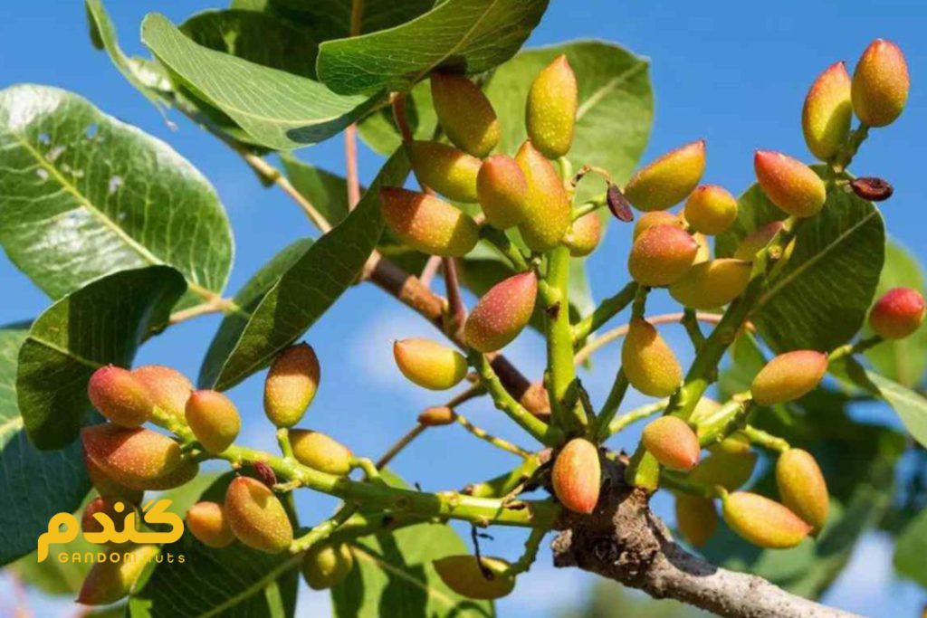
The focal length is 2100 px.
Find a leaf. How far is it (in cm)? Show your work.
Location: (311, 281)
Endpoints: (221, 389), (408, 163)
Size in the image = √((408 − 221)² + (389 − 163)²) = 293 px
Actual size ≈ 5.8 cm
Distance from the camera = focal length × actual size ÷ size in the image = 2100 × 5.8 ÷ 293 = 41.6 cm
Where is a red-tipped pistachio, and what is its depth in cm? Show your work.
Location: (552, 109)
Endpoints: (548, 157), (558, 55)
Size in the image = √((558 − 548)² + (157 − 55)²) = 102 px
Actual size ≈ 2.0 cm
Distance from the camera = focal length × actual size ÷ size in the image = 2100 × 2.0 ÷ 102 = 41.2 cm
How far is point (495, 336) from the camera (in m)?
0.40
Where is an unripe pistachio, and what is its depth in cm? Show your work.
Location: (542, 201)
Endpoints: (530, 142), (549, 249)
Size in the image = √((549 − 530)² + (249 − 142)²) = 109 px
Actual size ≈ 2.1 cm
Distance from the camera = focal length × actual size ÷ size in the image = 2100 × 2.1 ÷ 109 = 40.5 cm
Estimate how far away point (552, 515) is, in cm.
42.6
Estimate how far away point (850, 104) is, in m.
0.41
